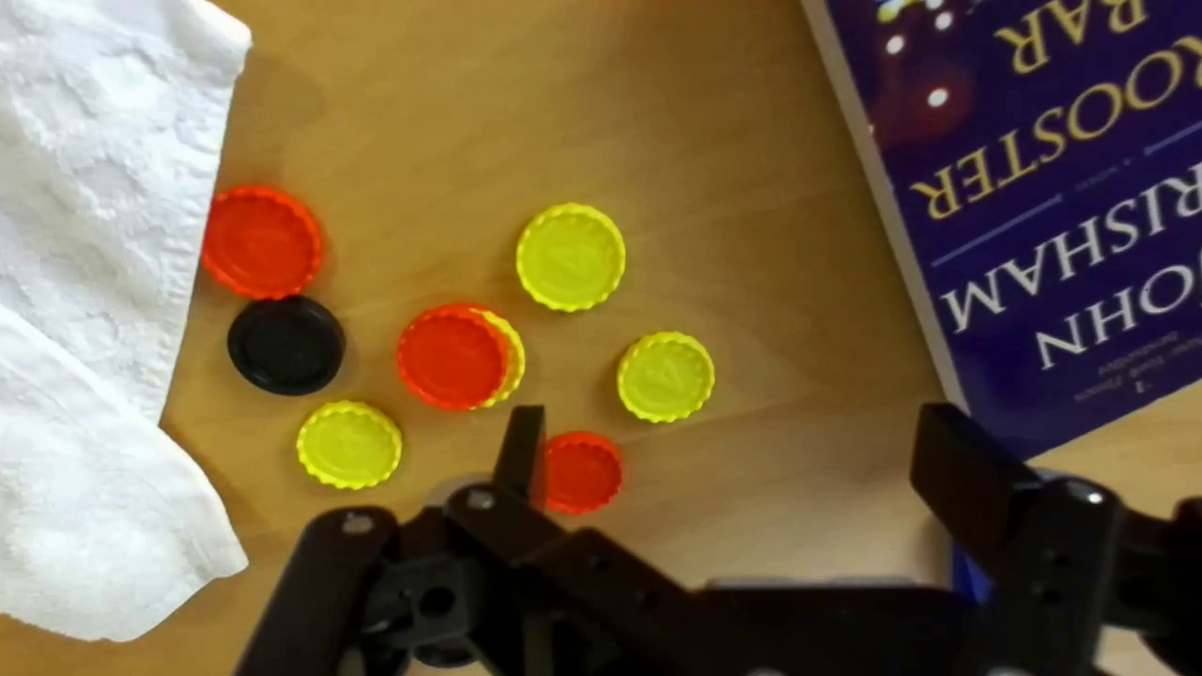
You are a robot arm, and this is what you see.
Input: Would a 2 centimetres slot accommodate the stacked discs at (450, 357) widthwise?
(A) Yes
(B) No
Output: (B)
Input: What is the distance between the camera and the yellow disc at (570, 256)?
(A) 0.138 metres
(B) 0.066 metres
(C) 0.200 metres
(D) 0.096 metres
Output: (C)
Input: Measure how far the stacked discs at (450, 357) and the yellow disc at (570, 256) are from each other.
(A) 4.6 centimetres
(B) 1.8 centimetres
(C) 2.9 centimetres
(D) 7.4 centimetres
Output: (A)
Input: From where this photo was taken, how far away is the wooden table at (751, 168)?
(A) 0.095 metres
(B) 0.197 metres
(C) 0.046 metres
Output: (B)
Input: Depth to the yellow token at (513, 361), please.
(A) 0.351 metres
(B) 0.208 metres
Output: (B)
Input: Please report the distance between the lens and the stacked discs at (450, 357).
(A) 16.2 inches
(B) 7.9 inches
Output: (B)
